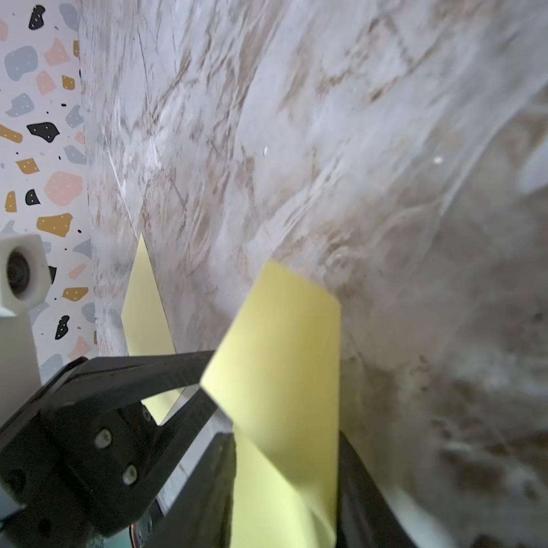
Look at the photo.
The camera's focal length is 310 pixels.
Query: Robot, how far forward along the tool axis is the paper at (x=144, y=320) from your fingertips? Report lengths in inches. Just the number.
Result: 7.3
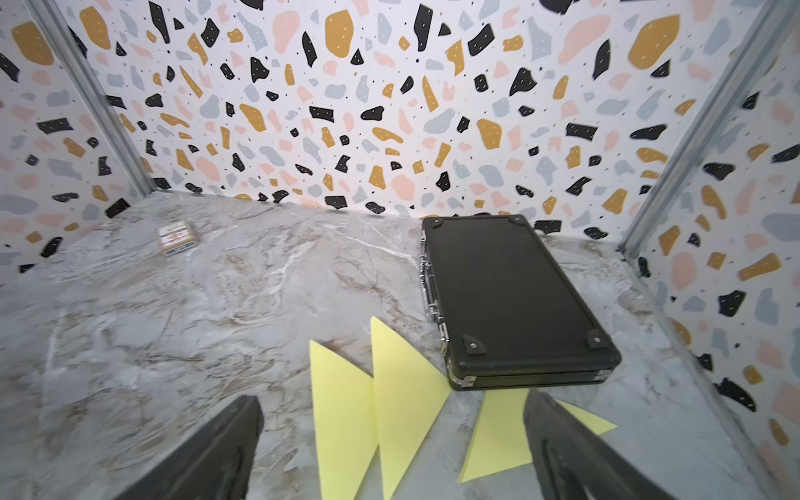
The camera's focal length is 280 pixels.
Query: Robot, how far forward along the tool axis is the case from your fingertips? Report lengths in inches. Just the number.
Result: 8.5
